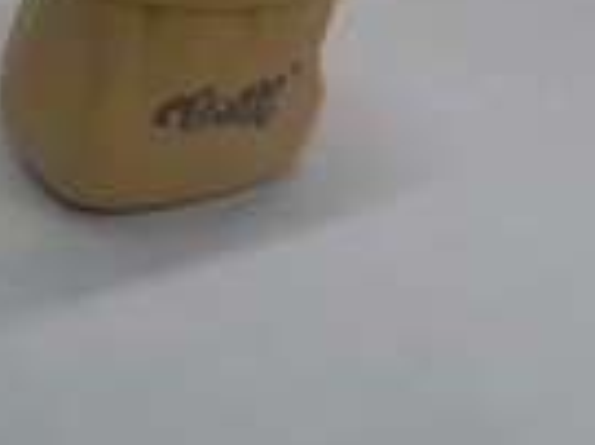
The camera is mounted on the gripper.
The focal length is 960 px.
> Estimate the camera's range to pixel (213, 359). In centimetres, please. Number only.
21
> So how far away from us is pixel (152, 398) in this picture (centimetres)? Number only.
20
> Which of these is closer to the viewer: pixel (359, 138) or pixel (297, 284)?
pixel (297, 284)
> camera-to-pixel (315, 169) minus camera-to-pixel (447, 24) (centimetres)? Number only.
-8
